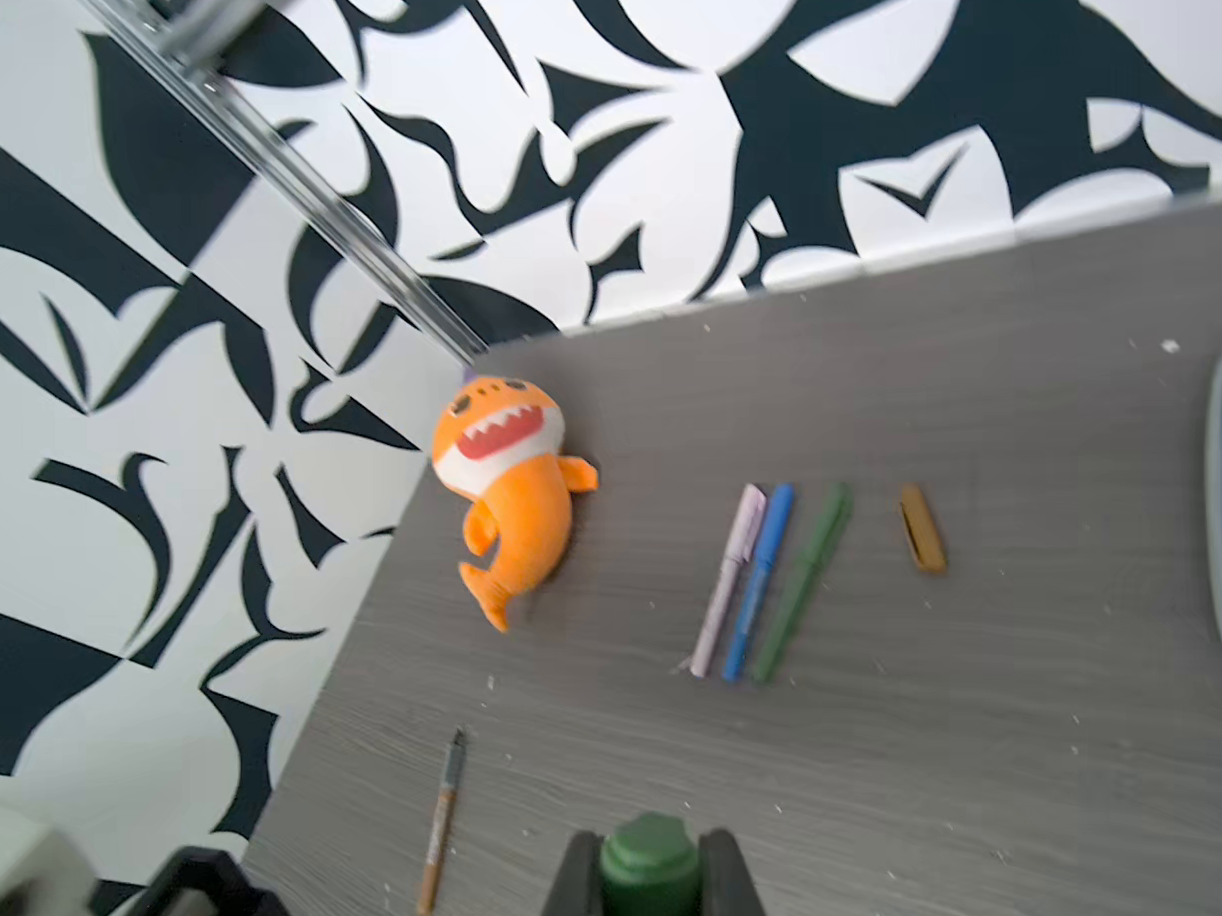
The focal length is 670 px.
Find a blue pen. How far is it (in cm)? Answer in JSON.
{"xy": [784, 492], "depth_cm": 49.0}
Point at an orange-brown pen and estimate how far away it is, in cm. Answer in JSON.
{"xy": [457, 746], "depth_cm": 55.0}
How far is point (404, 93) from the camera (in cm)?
61.9
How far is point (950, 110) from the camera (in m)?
0.48
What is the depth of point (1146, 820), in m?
0.30
